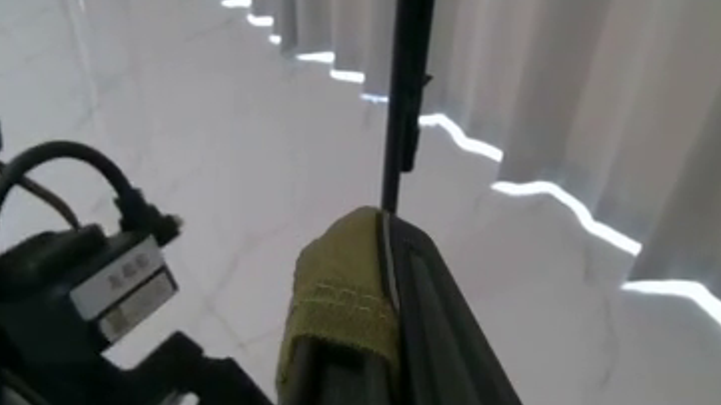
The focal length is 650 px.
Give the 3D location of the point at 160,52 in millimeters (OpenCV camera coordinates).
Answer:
(-670, -498, 2167)

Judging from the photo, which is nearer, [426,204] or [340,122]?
[426,204]

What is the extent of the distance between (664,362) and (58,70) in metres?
1.896

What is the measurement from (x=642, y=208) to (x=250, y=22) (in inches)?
59.39

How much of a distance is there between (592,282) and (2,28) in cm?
215.6

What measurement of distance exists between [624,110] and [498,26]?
37.9 centimetres

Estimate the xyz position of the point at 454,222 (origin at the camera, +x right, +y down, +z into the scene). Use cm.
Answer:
(21.4, 4.8, 152.6)

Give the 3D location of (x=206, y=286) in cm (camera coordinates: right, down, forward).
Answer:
(-32.5, 17.6, 133.7)

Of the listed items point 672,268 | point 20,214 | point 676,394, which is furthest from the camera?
point 20,214

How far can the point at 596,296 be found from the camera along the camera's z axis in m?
1.350

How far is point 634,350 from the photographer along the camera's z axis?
1.243m

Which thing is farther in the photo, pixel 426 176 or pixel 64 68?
pixel 64 68

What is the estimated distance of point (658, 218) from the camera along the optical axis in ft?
4.312

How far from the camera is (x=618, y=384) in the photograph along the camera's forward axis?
1178 mm

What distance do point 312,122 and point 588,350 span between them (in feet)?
3.179

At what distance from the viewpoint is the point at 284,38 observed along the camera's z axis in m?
2.130

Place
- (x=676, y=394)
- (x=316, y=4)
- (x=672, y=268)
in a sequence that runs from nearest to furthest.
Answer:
(x=676, y=394) < (x=672, y=268) < (x=316, y=4)

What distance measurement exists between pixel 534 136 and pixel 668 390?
642 mm

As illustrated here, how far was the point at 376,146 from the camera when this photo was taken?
1753 mm

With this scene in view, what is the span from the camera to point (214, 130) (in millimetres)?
1797

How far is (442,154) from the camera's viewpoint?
1.741m

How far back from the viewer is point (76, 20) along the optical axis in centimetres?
235.4

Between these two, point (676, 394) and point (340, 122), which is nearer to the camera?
point (676, 394)
